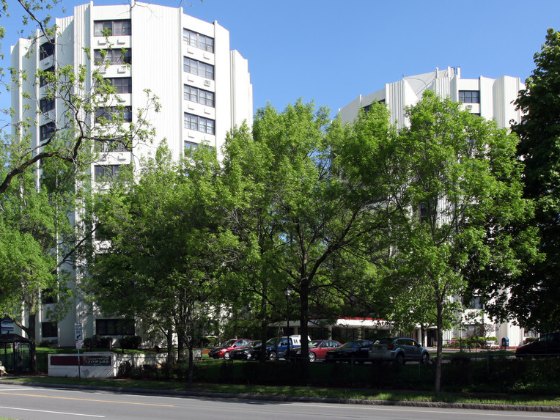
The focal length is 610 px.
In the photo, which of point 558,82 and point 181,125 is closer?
point 558,82

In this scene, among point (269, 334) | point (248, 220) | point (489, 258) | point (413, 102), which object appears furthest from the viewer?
point (413, 102)

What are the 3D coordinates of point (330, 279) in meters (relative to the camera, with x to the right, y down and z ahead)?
(2.04, 2.82, 24.98)

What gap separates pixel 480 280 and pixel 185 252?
11.9m

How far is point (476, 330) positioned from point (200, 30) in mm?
37107

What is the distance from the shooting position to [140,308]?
27.4m

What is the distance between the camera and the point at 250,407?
65.0 feet

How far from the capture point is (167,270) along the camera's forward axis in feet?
86.4

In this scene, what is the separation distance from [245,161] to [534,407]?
42.4 feet

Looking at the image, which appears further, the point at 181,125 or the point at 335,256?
the point at 181,125

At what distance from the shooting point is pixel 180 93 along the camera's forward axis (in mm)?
53986

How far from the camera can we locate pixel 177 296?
26686 millimetres

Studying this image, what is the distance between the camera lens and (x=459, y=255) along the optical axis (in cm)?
1974

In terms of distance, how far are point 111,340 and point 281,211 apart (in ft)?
107

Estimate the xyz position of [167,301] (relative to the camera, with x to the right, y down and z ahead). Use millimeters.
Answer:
(-4877, 3967, 26132)

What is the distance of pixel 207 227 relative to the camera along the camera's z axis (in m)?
24.7

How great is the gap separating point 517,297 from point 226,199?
11.7m

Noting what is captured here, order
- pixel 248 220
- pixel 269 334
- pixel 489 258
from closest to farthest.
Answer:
pixel 489 258
pixel 248 220
pixel 269 334

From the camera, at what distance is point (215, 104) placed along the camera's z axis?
57.1 m

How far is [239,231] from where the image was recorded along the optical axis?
24.3 metres

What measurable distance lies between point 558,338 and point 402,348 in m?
9.40

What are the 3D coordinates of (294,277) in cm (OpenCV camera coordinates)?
(53, 261, 2372)

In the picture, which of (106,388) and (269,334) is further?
(269,334)
